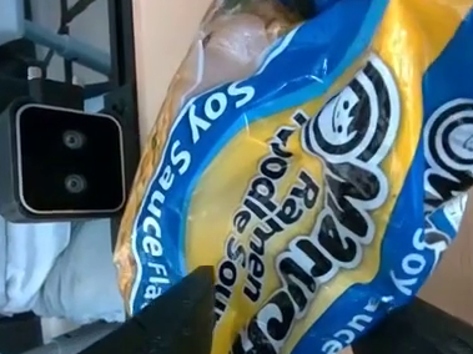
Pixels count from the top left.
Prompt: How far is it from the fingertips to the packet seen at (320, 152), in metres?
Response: Approximately 0.047 m.

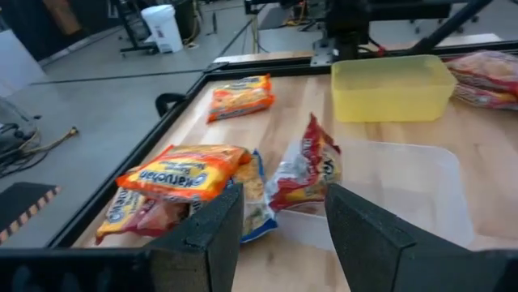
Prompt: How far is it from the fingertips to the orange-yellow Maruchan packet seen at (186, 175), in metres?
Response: Approximately 0.236 m.

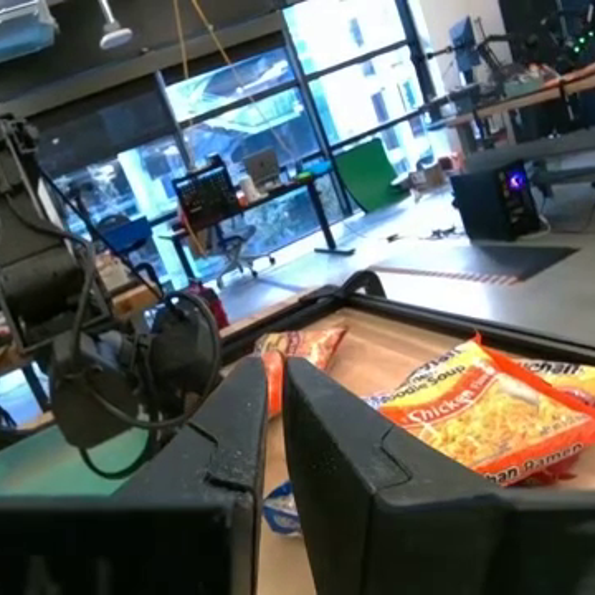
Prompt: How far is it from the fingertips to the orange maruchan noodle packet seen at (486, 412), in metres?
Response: Approximately 0.299 m.

